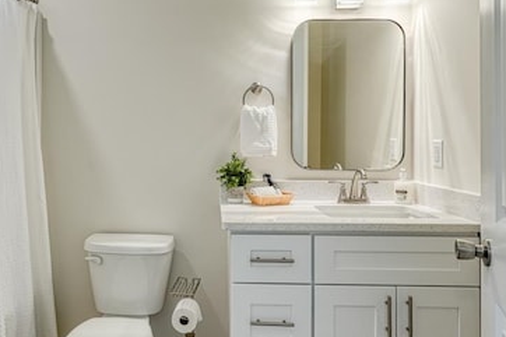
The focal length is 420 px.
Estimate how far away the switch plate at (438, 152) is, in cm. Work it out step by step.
Edge pixels: (437, 139), (437, 169)
True size ≈ 13.2 cm
Apparent size = 169 − 139 = 30 px
Depth = focal length × true size / apparent size = 420 × 13.2 / 30 = 184.8 cm
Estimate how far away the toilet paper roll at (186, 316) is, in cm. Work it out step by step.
Edge pixels: (186, 297), (186, 334)
True size ≈ 15.5 cm
Apparent size = 334 − 297 = 37 px
Depth = focal length × true size / apparent size = 420 × 15.5 / 37 = 175.9 cm
